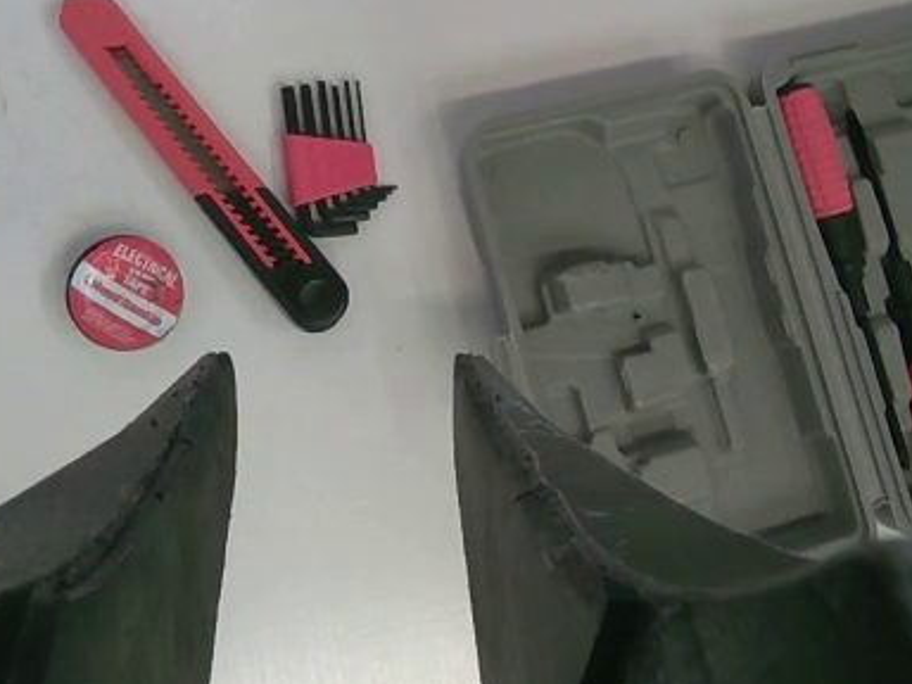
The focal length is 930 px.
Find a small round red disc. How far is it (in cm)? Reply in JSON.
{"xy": [124, 295], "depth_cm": 33.7}
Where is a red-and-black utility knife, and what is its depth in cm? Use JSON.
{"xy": [150, 93], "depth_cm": 35.0}
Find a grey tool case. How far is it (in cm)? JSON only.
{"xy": [678, 331], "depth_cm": 35.9}
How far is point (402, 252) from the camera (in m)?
0.365
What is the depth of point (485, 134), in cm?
36.1
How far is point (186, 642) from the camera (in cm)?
10.4
